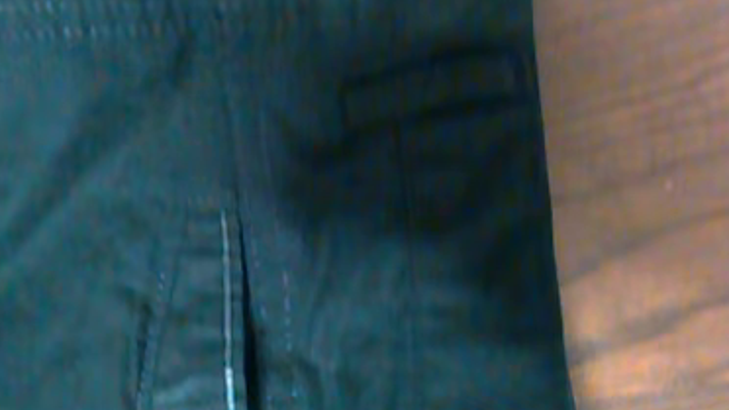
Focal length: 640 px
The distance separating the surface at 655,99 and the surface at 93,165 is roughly 0.17 m.
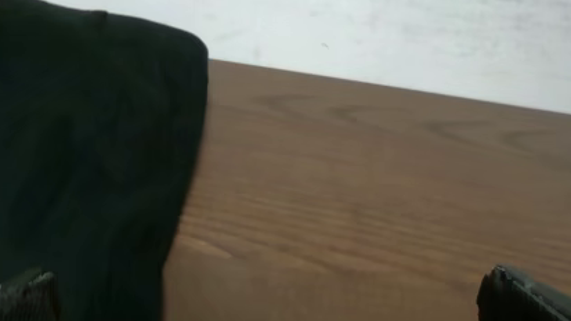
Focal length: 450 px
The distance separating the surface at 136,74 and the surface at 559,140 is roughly 0.50 m.
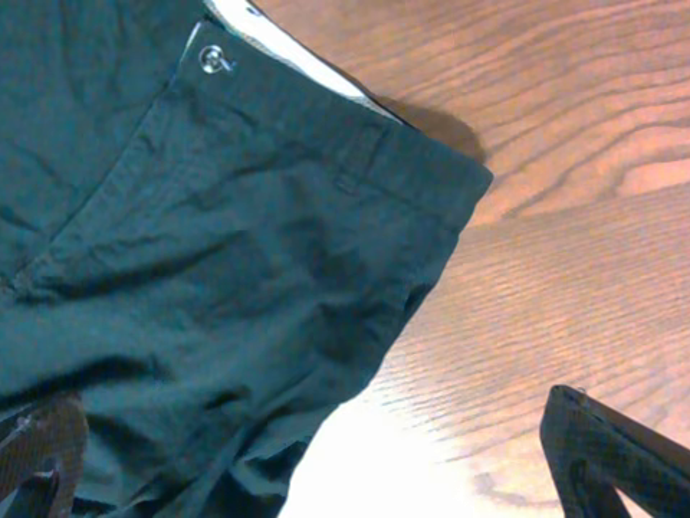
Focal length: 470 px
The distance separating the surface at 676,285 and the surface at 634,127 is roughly 0.11 m.
